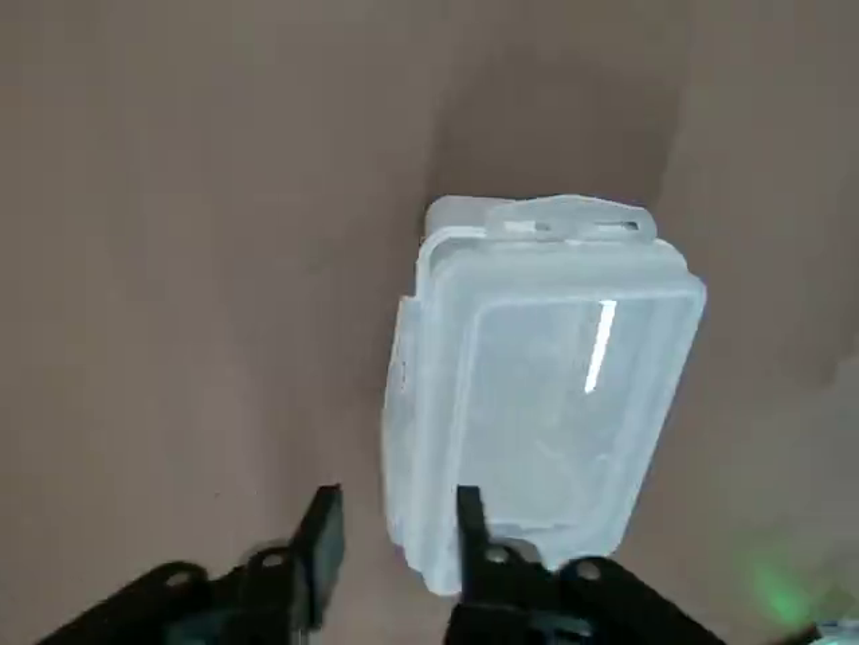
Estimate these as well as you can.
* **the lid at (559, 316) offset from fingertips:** 102 mm right; 34 mm up; 233 mm forward
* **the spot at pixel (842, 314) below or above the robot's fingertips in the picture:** above
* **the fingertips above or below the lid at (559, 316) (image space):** below
